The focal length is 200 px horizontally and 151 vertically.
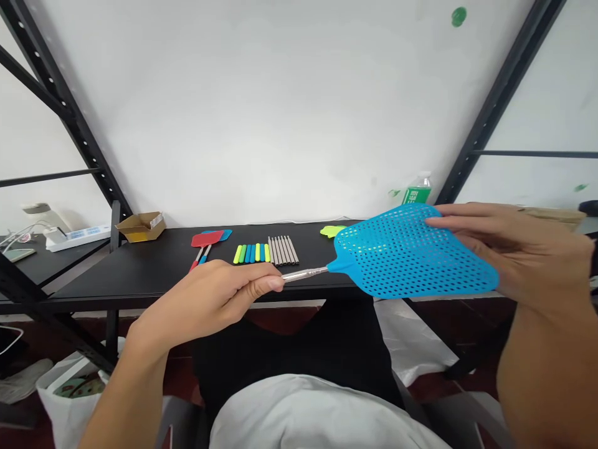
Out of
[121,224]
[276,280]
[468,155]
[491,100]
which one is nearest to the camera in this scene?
[276,280]

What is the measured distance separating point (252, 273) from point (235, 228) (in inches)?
21.61

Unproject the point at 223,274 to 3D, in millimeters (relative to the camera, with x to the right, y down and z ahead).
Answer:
(-66, 58, 162)

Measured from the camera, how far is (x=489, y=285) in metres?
0.178

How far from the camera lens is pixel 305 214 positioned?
744 millimetres

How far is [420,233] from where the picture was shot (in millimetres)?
198

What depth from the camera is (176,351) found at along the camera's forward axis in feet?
1.767

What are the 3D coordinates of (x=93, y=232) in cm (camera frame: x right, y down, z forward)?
(-70.3, 3.6, 57.1)

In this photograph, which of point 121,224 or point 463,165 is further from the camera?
point 463,165

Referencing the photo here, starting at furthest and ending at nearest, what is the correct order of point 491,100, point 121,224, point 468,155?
point 468,155 → point 491,100 → point 121,224

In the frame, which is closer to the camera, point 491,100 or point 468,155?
point 491,100

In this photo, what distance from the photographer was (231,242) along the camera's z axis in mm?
590

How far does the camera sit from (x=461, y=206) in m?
0.208

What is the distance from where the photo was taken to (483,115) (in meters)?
0.644

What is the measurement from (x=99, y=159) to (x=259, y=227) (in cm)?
57.1

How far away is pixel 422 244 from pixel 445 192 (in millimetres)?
756

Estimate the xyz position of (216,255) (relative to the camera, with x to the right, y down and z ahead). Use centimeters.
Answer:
(-22.8, 11.3, 51.2)

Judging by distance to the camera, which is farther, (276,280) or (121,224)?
(121,224)

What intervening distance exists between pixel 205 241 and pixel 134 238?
23.8 cm

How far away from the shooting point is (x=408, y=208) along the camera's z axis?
20.9 centimetres

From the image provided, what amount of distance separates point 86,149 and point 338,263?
30.99 inches

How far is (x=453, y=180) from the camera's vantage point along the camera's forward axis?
0.783 m

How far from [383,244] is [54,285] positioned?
689 mm
